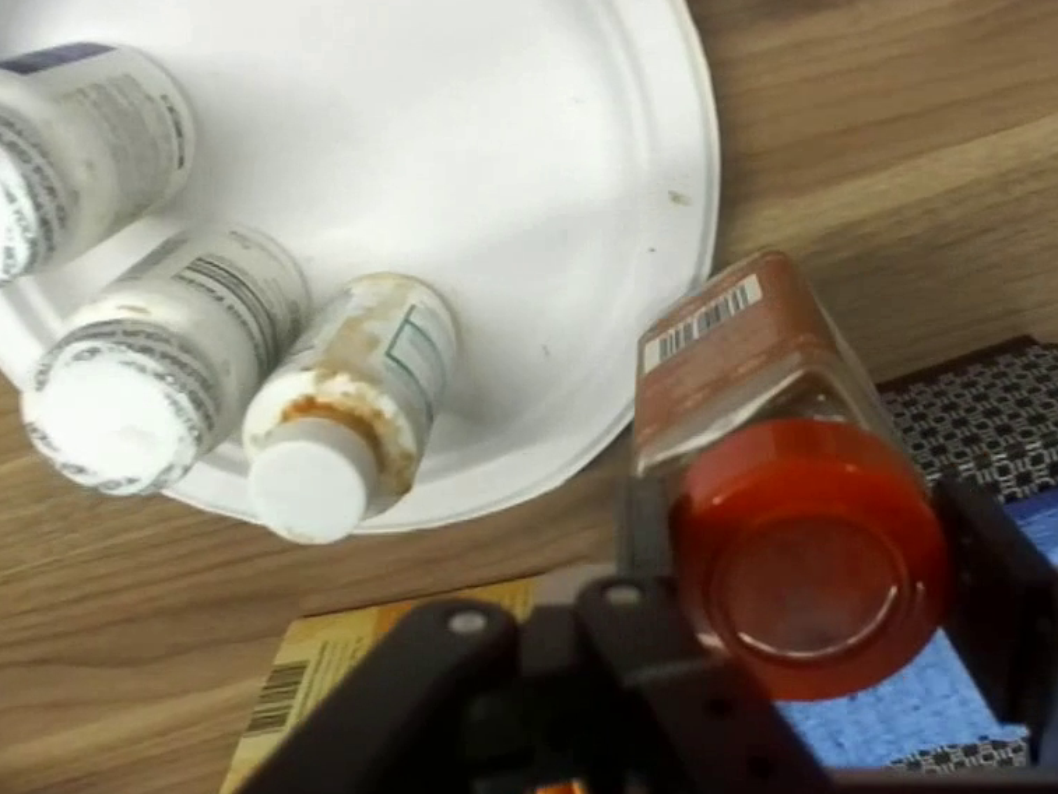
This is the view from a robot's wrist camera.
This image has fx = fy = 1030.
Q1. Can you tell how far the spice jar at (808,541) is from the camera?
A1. about 14.9 cm

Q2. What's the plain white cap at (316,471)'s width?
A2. about 2.8 cm

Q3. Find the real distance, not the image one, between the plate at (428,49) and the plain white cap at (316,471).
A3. about 12.2 cm

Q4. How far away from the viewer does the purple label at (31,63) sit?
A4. about 23.6 cm

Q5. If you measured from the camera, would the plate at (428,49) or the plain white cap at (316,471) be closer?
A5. the plain white cap

